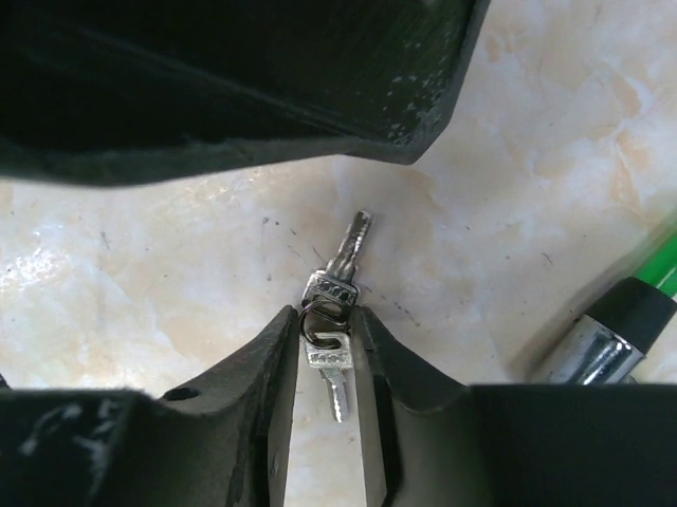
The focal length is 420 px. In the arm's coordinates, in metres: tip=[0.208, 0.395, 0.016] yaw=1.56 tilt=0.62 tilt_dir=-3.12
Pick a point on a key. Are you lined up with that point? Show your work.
Key: pixel (330, 284)
Where the gripper would land if it went straight down: (328, 313)
Offset right in the image: about 0.000 m
Offset up in the image: about 0.010 m
Image right, in the arm's axes = (cos(yaw), sin(yaw)) = (cos(1.56), sin(1.56)) = (0.011, 1.000)
Image up, in the arm's axes = (-sin(yaw), cos(yaw)) = (-1.000, 0.011)
Move = offset right * image right + offset up * image up = 0.000 * (0.011, 1.000) + 0.010 * (-1.000, 0.011) = (-0.010, 0.000) m
Target = tip + move = (0.208, 0.395) + (-0.010, 0.000) = (0.198, 0.395) m
Distance to move = sqrt((-0.010)^2 + 0.000^2) = 0.010 m
Lined up (within 0.02 m)? 0.010 < 0.02, so yes
